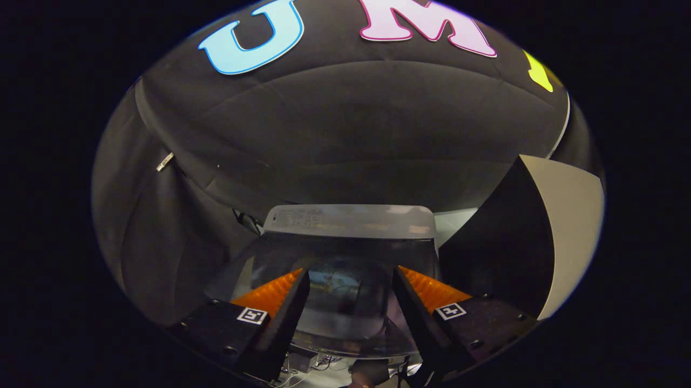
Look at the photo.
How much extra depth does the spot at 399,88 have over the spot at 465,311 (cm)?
~26.8 centimeters
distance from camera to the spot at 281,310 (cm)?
~8.2 centimeters
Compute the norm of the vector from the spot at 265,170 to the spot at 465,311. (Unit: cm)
~72.4 centimeters
